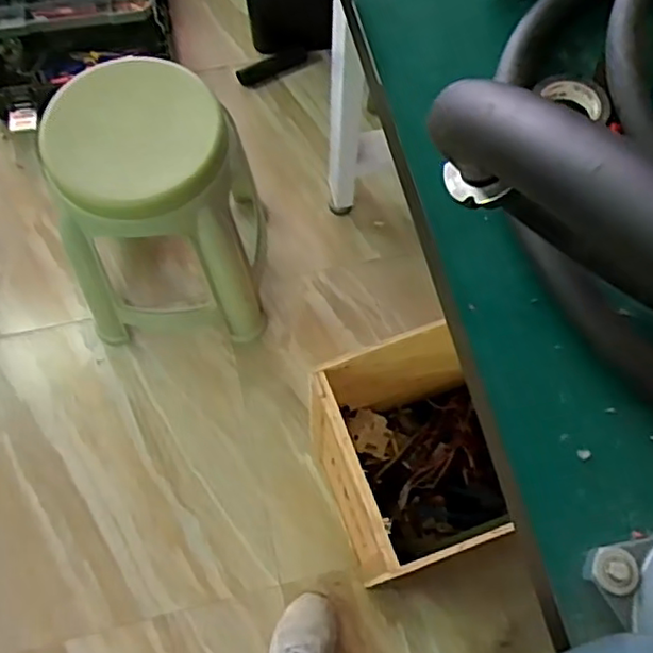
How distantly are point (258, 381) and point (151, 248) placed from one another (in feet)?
1.27

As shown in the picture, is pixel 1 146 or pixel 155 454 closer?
pixel 155 454

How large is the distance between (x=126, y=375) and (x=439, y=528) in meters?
0.68

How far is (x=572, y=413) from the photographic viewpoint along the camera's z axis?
518mm

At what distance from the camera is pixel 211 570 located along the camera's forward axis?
1255mm

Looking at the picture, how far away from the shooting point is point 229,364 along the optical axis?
4.542 ft

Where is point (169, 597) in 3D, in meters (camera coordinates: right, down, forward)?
(-0.282, 0.486, 1.231)

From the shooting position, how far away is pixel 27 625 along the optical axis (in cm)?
120.7

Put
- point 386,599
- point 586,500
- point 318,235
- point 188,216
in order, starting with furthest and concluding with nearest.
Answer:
point 318,235
point 386,599
point 188,216
point 586,500

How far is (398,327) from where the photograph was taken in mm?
1442

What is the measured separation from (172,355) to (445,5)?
3.000 ft

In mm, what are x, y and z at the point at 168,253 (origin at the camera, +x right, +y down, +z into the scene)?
(-345, -159, 1496)

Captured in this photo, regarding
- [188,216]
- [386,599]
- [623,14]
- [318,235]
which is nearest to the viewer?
[623,14]

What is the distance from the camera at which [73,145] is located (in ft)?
3.41

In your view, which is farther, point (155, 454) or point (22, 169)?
point (22, 169)

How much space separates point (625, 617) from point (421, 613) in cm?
83.8

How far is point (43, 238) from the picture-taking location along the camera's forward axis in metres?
1.50

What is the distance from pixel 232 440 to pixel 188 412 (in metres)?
0.11

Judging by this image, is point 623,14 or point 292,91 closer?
point 623,14

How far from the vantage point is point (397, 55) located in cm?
64.4

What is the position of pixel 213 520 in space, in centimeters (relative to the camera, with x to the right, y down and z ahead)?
(-21.4, 36.7, 129.6)

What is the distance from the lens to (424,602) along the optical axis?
122.1cm

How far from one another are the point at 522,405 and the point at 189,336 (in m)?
0.97
